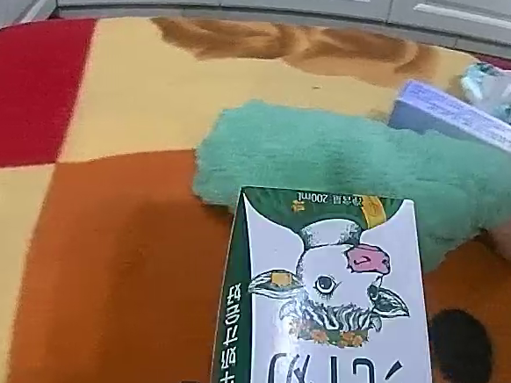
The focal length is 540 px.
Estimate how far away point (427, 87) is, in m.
0.221
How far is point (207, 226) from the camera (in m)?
0.216
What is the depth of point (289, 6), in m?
1.315
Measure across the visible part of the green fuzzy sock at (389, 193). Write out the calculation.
Real size ≈ 12.9 cm
Opposite edges: (196, 152), (510, 219)
Size in the image = √((510 − 196)² + (219 − 152)²) = 321 px
